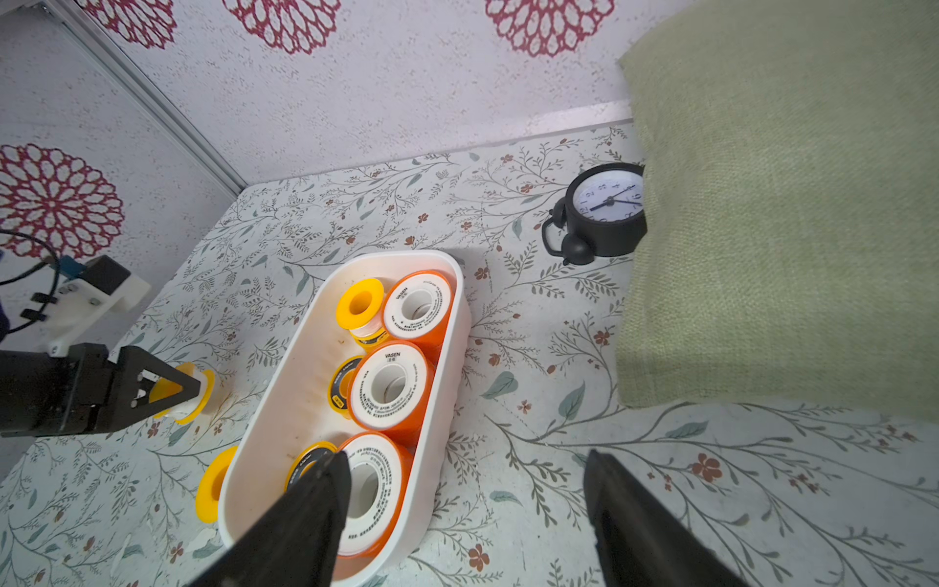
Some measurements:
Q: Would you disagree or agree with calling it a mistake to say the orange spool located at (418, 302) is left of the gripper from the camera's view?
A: Disagree.
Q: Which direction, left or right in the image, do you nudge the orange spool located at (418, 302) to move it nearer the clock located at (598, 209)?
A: Right.
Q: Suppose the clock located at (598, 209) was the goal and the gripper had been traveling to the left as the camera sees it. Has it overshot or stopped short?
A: Overshot.
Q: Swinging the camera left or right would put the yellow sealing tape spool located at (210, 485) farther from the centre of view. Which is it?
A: Right.
